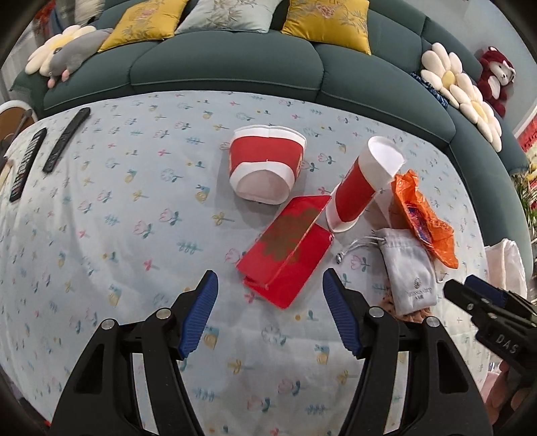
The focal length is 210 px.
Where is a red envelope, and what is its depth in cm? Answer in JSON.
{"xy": [280, 262], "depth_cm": 14.1}
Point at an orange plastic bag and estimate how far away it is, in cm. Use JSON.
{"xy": [435, 233], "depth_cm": 20.7}
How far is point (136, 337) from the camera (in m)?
0.062
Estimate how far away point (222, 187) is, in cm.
20.9
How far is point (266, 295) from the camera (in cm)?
16.4
